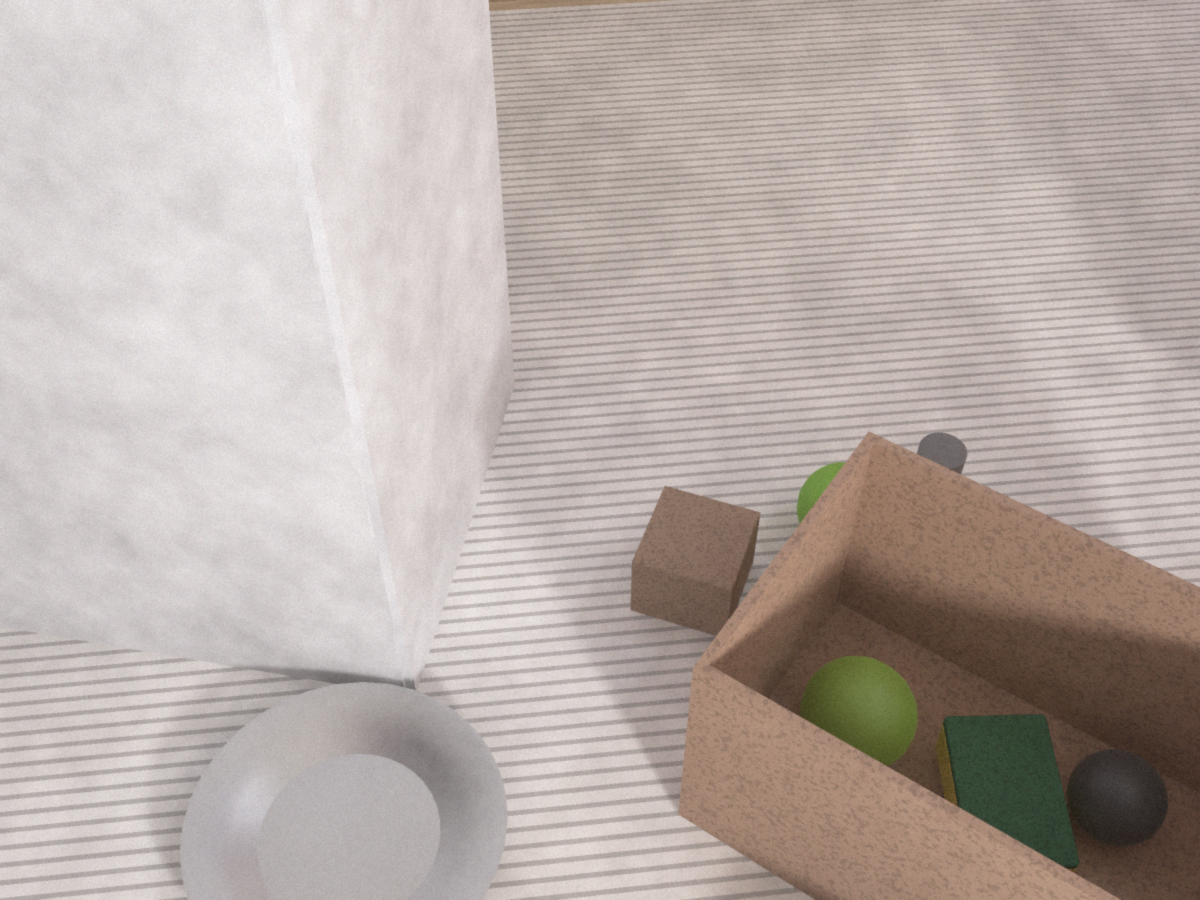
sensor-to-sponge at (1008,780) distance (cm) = 78.8
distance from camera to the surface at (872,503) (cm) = 83.6
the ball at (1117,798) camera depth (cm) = 77.4
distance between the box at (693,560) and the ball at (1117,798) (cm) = 29.0
